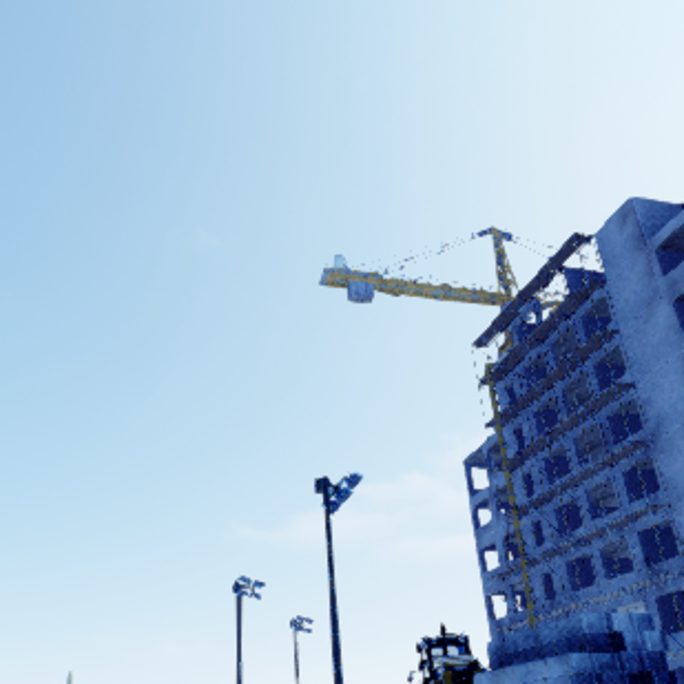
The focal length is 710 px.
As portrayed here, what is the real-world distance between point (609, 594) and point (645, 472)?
28.2ft

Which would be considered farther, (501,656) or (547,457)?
(547,457)

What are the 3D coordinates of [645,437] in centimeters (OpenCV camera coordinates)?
(1904, 623, 4474)

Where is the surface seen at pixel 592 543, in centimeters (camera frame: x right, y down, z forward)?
(1717, 1409, 4831)

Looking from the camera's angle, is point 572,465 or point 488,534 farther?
point 488,534

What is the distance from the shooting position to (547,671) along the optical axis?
1399cm

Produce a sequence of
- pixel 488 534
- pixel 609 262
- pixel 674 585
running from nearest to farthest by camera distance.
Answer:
pixel 674 585
pixel 609 262
pixel 488 534

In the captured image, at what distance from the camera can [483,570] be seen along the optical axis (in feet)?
202

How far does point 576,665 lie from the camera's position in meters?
13.4

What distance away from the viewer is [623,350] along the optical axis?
47.7 metres

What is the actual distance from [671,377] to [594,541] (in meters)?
12.5

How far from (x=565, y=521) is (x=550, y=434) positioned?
629 cm

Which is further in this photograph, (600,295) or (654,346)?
(600,295)

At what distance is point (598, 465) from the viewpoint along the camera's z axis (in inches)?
1842

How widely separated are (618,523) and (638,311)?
13727 mm

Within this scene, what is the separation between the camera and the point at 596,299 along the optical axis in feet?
167

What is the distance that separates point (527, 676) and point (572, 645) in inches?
46.7

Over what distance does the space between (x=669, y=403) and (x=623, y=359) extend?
8.47 m

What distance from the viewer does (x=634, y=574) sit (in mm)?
44185

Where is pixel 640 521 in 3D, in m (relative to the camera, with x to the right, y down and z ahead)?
(18.55, 11.38, 43.87)

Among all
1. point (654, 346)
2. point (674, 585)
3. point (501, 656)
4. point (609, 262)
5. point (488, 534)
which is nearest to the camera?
point (501, 656)

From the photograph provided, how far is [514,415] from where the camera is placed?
58.8 m

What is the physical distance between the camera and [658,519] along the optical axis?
42.8 metres
